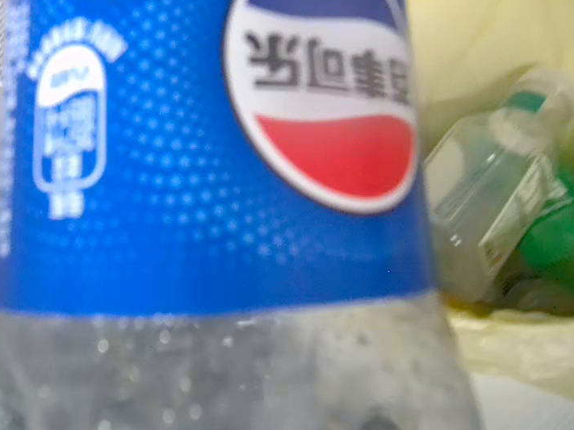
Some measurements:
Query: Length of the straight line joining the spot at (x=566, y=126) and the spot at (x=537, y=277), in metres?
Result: approx. 0.10 m
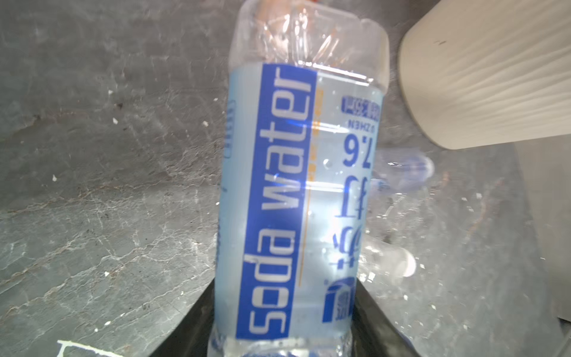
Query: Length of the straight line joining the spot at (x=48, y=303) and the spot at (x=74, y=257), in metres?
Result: approx. 0.03 m
